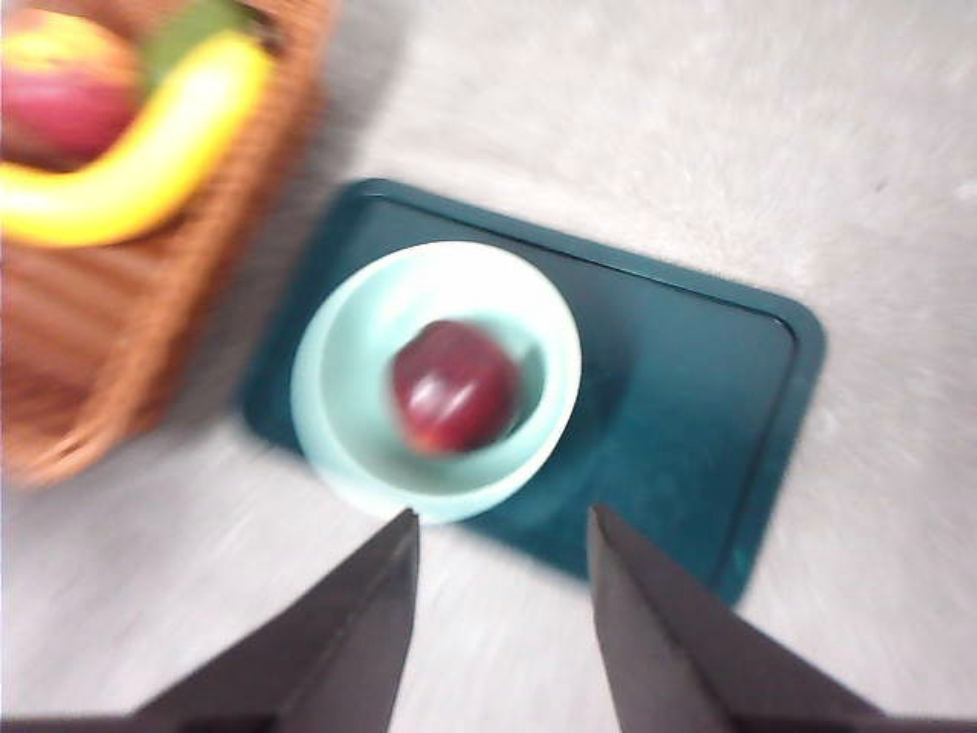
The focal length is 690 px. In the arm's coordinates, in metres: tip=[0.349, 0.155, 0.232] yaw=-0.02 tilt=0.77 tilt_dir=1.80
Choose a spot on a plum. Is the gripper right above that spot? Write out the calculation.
Plum: at (452, 377)
Spot straight below the gripper: (604, 594)
Error right in the picture: about -0.054 m
Error up in the picture: about 0.082 m
Picture right, in the arm's axes = (cos(yaw), sin(yaw)) = (cos(-0.02), sin(-0.02)) = (1.000, -0.020)
Picture up, in the arm's axes = (-sin(yaw), cos(yaw)) = (0.020, 1.000)
Move = error right * picture right + error up * picture up = -0.054 * (1.000, -0.020) + 0.082 * (0.020, 1.000) = (-0.052, 0.083) m
Goal = tip + move = (0.349, 0.155) + (-0.052, 0.083) = (0.297, 0.238) m
Distance to move = sqrt((-0.052)^2 + 0.083^2) = 0.098 m
Lined up (within 0.02 m)? 0.098 >= 0.02, so no
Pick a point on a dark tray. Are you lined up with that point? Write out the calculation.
Dark tray: at (699, 362)
Spot straight below the gripper: (604, 594)
Error right in the picture: about 0.051 m
Error up in the picture: about 0.106 m
Picture right, in the arm's axes = (cos(yaw), sin(yaw)) = (cos(-0.02), sin(-0.02)) = (1.000, -0.020)
Picture up, in the arm's axes = (-sin(yaw), cos(yaw)) = (0.020, 1.000)
Move = error right * picture right + error up * picture up = 0.051 * (1.000, -0.020) + 0.106 * (0.020, 1.000) = (0.053, 0.105) m
Goal = tip + move = (0.349, 0.155) + (0.053, 0.105) = (0.402, 0.260) m
Distance to move = sqrt(0.053^2 + 0.105^2) = 0.118 m
Lined up (within 0.02 m)? 0.118 >= 0.02, so no
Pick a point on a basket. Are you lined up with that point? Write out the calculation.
Basket: at (99, 319)
Spot straight below the gripper: (604, 594)
Error right in the picture: about -0.275 m
Error up in the picture: about 0.147 m
Picture right, in the arm's axes = (cos(yaw), sin(yaw)) = (cos(-0.02), sin(-0.02)) = (1.000, -0.020)
Picture up, in the arm's axes = (-sin(yaw), cos(yaw)) = (0.020, 1.000)
Move = error right * picture right + error up * picture up = -0.275 * (1.000, -0.020) + 0.147 * (0.020, 1.000) = (-0.272, 0.152) m
Goal = tip + move = (0.349, 0.155) + (-0.272, 0.152) = (0.077, 0.307) m
Distance to move = sqrt((-0.272)^2 + 0.152^2) = 0.312 m
Lined up (within 0.02 m)? 0.312 >= 0.02, so no
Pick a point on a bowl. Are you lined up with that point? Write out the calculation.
Bowl: at (483, 286)
Spot straight below the gripper: (604, 594)
Error right in the picture: about -0.046 m
Error up in the picture: about 0.133 m
Picture right, in the arm's axes = (cos(yaw), sin(yaw)) = (cos(-0.02), sin(-0.02)) = (1.000, -0.020)
Picture up, in the arm's axes = (-sin(yaw), cos(yaw)) = (0.020, 1.000)
Move = error right * picture right + error up * picture up = -0.046 * (1.000, -0.020) + 0.133 * (0.020, 1.000) = (-0.043, 0.134) m
Goal = tip + move = (0.349, 0.155) + (-0.043, 0.134) = (0.306, 0.289) m
Distance to move = sqrt((-0.043)^2 + 0.134^2) = 0.141 m
Lined up (within 0.02 m)? 0.141 >= 0.02, so no
